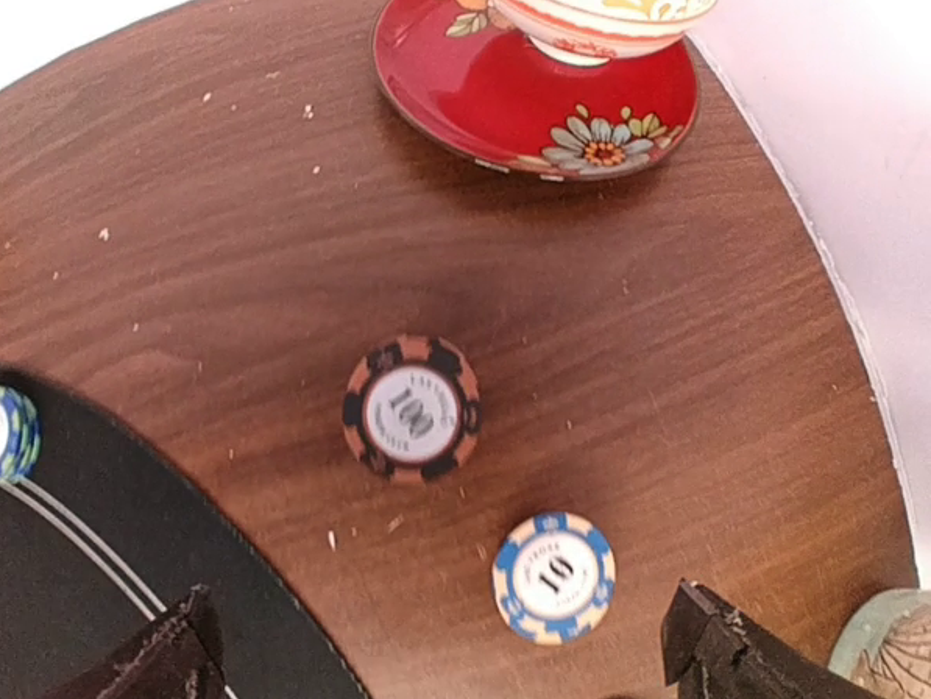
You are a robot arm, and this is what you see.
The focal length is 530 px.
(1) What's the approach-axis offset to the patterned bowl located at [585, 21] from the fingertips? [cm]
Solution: 14.0 centimetres
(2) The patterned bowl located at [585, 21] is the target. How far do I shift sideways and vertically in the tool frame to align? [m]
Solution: 0.053 metres to the right, 0.131 metres up
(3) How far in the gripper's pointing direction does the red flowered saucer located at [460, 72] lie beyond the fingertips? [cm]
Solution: 19.6 centimetres
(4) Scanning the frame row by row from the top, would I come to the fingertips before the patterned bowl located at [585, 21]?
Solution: no
